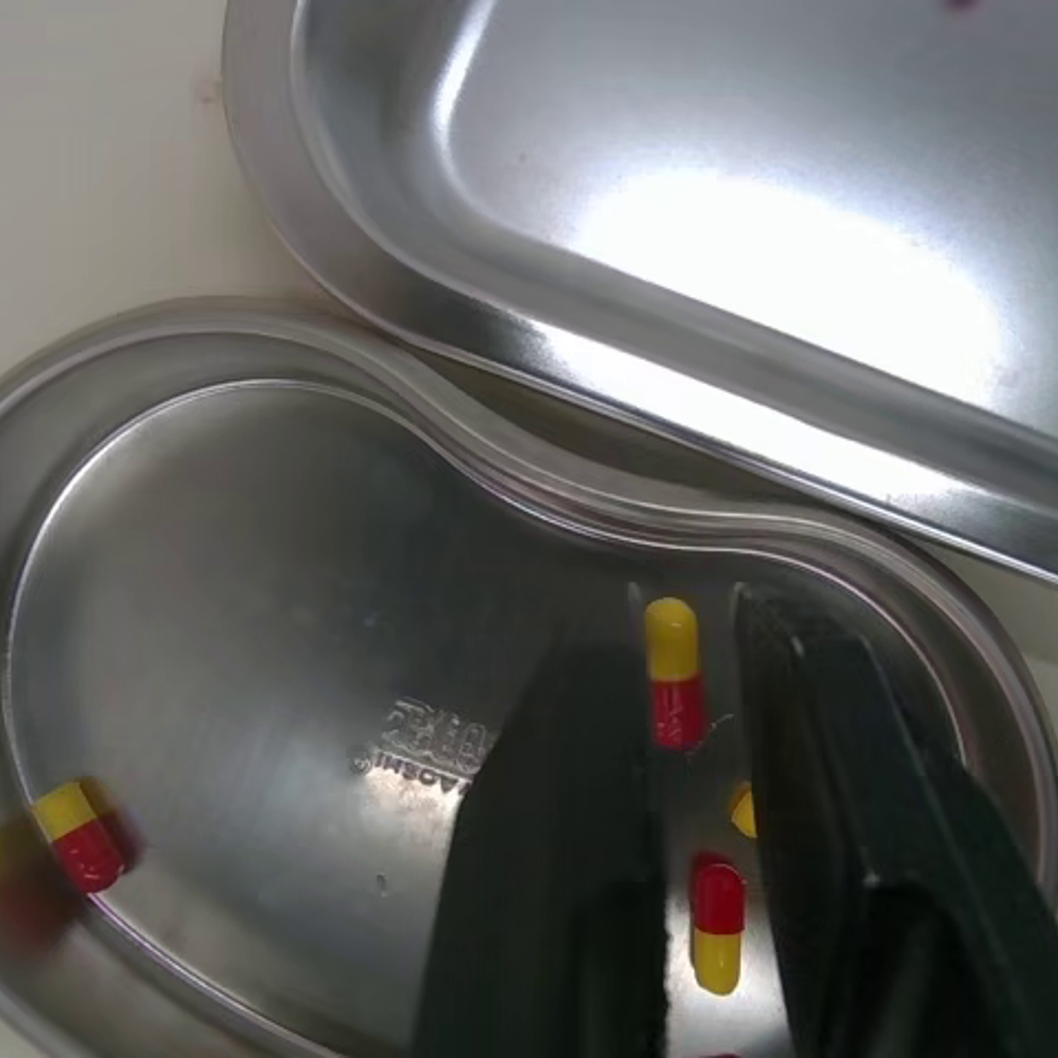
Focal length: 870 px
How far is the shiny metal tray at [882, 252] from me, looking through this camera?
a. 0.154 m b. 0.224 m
a
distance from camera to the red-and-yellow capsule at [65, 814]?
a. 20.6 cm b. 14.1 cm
b
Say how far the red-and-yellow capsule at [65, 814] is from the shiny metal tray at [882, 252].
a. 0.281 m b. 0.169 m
b
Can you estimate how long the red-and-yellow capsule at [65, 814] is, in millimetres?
18 mm.
